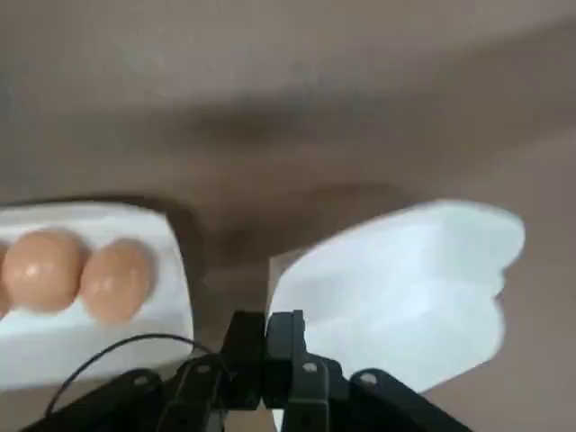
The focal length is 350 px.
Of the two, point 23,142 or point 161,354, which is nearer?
point 23,142

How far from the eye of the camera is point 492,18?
243 millimetres

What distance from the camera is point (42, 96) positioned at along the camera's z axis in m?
0.214

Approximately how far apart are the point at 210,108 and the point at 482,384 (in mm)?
391

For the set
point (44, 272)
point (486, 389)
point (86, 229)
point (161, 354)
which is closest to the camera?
point (44, 272)

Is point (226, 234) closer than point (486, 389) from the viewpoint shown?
Yes

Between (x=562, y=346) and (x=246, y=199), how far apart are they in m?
0.380

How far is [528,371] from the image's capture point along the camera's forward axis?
1.244 ft

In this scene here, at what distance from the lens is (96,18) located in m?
0.205

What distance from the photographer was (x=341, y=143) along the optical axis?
0.256 metres

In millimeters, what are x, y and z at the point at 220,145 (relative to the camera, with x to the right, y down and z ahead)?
(-49, -52, 242)

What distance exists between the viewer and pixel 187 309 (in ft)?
0.832

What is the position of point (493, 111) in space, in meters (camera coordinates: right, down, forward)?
(0.157, -0.084, 0.267)

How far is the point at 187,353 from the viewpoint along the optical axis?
0.288 m

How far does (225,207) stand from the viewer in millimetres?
258

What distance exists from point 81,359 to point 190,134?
0.180m

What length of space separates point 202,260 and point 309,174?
0.105 meters

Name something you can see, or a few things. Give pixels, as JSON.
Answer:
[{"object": "white snack box", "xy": [396, 288]}]
